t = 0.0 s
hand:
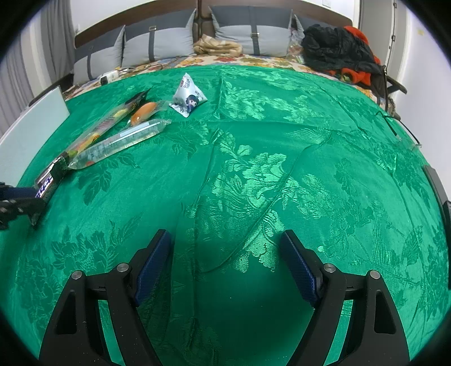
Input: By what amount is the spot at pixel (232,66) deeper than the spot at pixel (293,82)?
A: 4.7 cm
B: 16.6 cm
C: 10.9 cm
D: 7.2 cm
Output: D
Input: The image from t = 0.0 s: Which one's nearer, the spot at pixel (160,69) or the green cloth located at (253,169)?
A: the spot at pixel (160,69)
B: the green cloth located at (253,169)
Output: B
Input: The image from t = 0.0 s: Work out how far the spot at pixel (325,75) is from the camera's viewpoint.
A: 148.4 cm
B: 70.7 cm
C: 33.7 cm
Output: B
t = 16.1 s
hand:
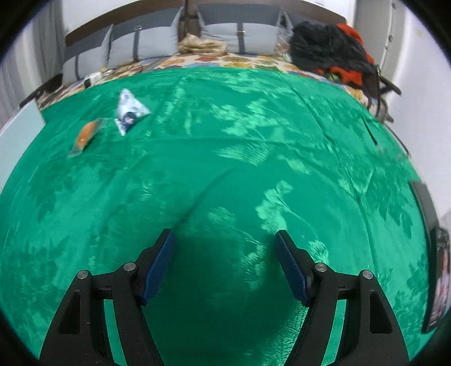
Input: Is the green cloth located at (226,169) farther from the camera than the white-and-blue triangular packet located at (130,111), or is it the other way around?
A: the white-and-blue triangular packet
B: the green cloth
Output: A
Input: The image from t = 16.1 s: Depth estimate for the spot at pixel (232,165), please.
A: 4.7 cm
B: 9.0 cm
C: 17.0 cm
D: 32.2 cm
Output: C
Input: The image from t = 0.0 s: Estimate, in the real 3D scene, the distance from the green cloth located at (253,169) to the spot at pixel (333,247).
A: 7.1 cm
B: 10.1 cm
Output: B
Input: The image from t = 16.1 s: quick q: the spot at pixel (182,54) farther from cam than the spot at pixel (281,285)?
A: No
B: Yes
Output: B
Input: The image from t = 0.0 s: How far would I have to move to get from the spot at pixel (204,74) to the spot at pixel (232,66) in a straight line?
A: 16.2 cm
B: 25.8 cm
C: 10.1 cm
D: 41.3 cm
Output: C
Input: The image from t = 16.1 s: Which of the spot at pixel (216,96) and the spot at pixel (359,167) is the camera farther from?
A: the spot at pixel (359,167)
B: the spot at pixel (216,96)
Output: B
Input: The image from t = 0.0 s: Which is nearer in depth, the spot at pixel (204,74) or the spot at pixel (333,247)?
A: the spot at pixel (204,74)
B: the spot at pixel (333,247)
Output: B
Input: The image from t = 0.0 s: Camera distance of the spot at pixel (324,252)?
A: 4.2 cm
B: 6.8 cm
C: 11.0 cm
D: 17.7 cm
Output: C
